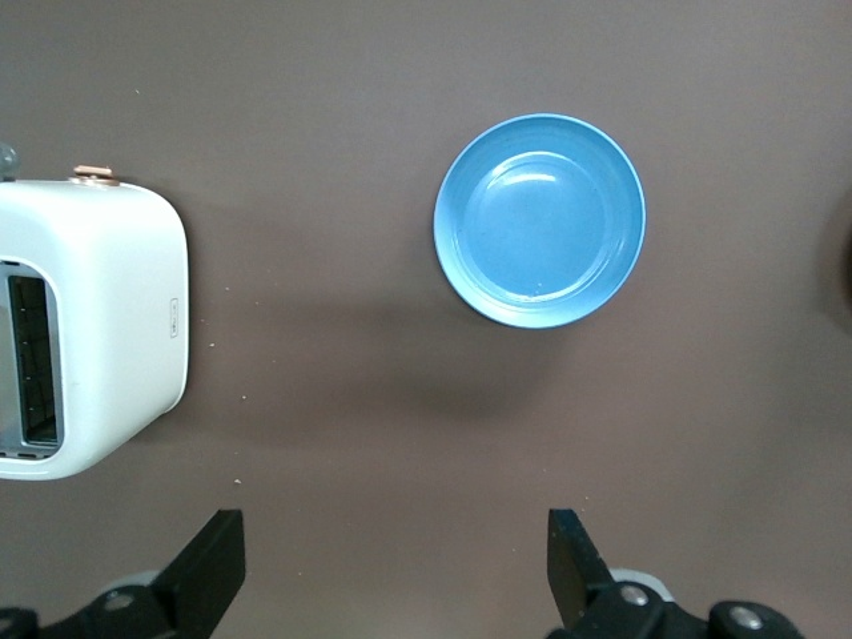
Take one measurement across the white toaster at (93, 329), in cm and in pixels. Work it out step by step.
Actual span ≈ 25.1 cm
Edge pixels: (93, 168), (93, 462)
Apparent span = 462 - 168 = 294 px
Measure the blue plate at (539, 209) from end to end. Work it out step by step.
Actual span ≈ 19.8 cm
Edge pixels: (539, 115), (539, 328)
Apparent span = 328 - 115 = 213 px
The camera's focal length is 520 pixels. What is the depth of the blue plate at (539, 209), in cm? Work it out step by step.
Depth = focal length * actual span / apparent span = 520 * 19.8 / 213 = 48.3 cm
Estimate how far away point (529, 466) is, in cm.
56.8
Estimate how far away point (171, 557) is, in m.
0.594
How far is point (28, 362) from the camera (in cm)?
38.6
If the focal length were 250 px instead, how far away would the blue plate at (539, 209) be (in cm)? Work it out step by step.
Depth = focal length * actual span / apparent span = 250 * 19.8 / 213 = 23.2 cm
